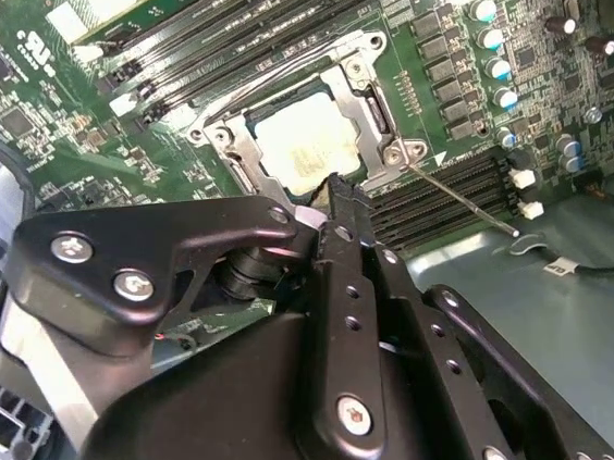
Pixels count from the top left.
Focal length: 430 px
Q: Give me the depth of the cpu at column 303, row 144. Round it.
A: 20 cm
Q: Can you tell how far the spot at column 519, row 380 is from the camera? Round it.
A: 10 cm
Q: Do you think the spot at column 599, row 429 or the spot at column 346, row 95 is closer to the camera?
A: The spot at column 599, row 429
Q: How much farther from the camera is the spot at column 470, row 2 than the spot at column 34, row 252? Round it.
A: 11 cm
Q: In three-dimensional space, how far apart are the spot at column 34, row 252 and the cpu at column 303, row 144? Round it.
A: 15 cm
